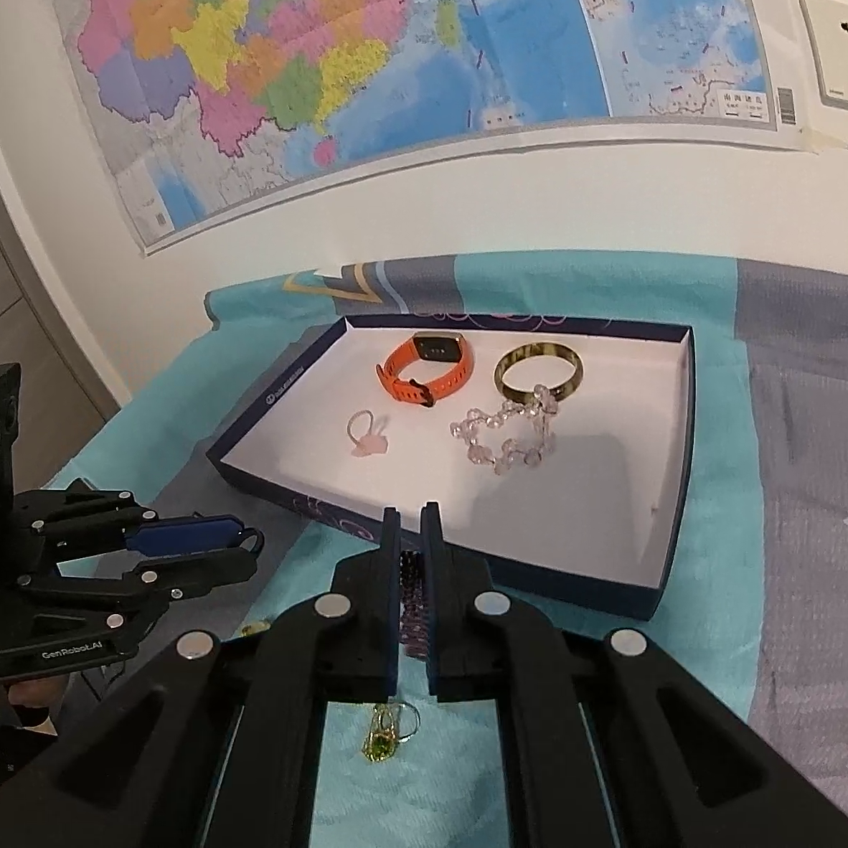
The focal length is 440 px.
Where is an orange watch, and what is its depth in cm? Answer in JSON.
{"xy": [425, 347], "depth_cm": 34.5}
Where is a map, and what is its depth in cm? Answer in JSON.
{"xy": [250, 59], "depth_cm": 33.7}
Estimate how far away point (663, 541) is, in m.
0.176
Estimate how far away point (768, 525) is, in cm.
15.7
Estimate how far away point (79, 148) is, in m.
0.573
